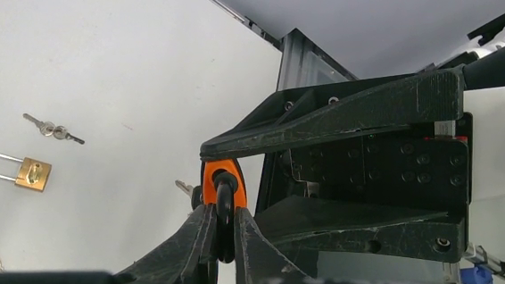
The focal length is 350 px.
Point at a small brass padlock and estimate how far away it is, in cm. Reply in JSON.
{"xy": [34, 171], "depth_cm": 35.5}
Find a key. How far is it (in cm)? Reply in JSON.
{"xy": [46, 127], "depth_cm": 38.3}
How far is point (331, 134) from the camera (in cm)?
16.8
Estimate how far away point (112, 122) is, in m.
0.432
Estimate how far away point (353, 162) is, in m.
0.204
